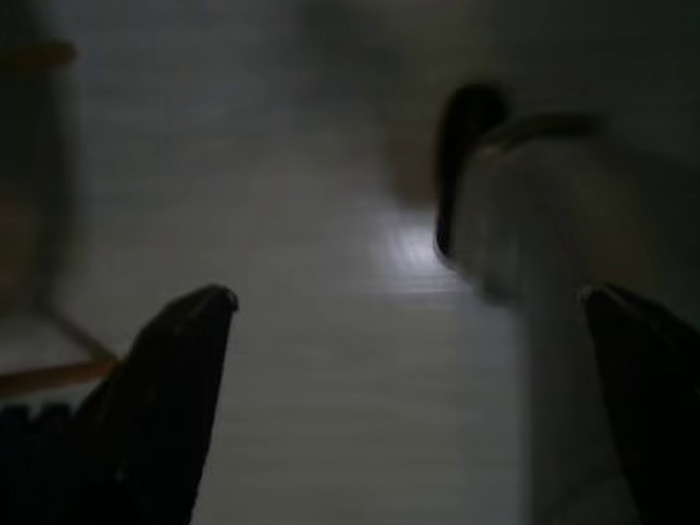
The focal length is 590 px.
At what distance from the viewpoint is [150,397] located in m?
0.076

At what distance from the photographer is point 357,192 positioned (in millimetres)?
617

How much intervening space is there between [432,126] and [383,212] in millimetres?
103

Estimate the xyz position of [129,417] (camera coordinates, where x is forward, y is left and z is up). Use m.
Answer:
(0.073, 0.027, -0.019)

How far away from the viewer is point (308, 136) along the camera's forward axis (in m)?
0.609

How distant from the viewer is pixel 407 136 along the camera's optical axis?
602mm

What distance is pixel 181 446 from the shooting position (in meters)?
0.084

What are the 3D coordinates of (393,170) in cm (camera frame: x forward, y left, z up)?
(61.0, -4.5, 9.6)

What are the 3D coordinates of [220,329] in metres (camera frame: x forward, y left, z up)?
(0.105, 0.023, -0.012)

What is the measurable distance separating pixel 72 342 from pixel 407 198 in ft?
1.488

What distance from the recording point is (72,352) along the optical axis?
742 millimetres

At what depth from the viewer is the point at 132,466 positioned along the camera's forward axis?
0.069 meters

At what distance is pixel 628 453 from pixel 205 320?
2.74 inches

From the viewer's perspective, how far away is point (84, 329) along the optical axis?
732 millimetres

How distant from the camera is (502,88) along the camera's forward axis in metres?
0.583
